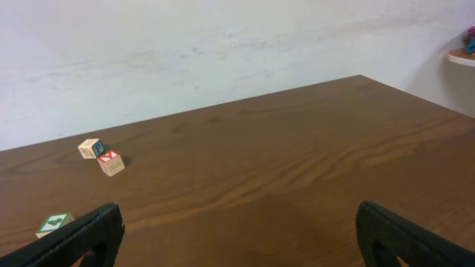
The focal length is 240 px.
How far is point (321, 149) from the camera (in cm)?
42.1
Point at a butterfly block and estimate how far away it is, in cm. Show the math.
Location: (111, 162)
Edges: (105, 152), (117, 172)
Apparent size = sqrt((117 - 105)**2 + (172 - 152)**2) = 23 px
True size ~ 4.1 cm
Distance from the camera = focal length * true size / apparent size = 240 * 4.1 / 23 = 42.8 cm
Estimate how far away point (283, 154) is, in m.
0.421
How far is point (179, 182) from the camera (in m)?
0.389
